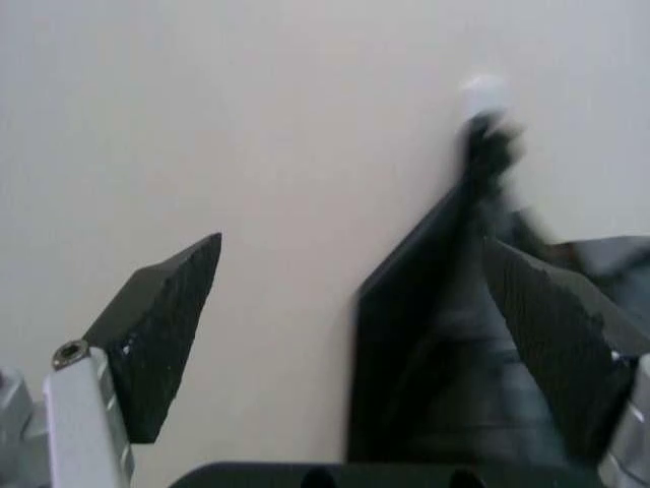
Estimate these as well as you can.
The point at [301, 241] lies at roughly 15.2 in from the camera.
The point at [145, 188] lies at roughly 13.8 in from the camera.
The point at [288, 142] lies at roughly 14.5 in from the camera.
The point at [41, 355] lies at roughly 14.0 in from the camera.
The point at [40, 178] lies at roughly 13.1 in from the camera.
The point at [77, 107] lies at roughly 13.0 in from the camera.
